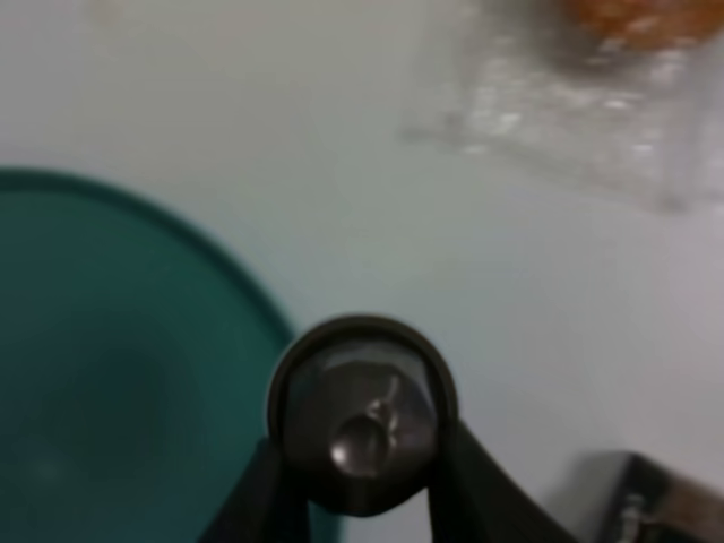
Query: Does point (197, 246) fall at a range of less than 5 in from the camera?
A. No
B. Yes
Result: A
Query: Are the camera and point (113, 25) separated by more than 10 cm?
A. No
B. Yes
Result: B
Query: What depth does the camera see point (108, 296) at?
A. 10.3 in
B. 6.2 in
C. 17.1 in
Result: A
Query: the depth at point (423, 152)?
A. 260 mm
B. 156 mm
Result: A
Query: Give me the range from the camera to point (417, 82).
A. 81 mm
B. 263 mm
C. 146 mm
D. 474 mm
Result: B
